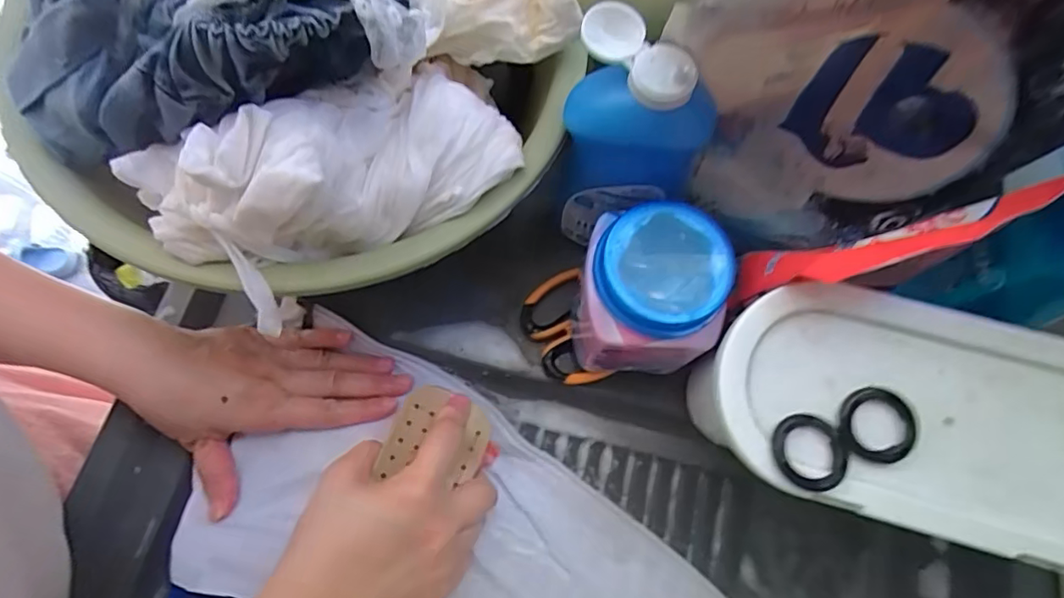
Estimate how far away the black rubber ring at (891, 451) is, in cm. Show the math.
Edge pixels: (836, 430), (917, 430)
True size ~ 3.7 cm
Apparent size = 917 - 836 = 81 px
Focal length ~ 560 px
Distance from the camera = focal length * true size / apparent size = 560 * 3.7 / 81 = 25.6 cm
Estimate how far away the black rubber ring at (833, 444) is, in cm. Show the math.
Edge pixels: (809, 414), (809, 491)
True size ~ 3.5 cm
Apparent size = 491 - 414 = 77 px
Distance from the camera = focal length * true size / apparent size = 560 * 3.5 / 77 = 25.5 cm
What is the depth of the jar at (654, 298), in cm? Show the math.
Edge pixels: (657, 202), (657, 374)
True size ~ 11.2 cm
Apparent size = 374 - 202 = 172 px
Distance from the camera = focal length * true size / apparent size = 560 * 11.2 / 172 = 36.5 cm
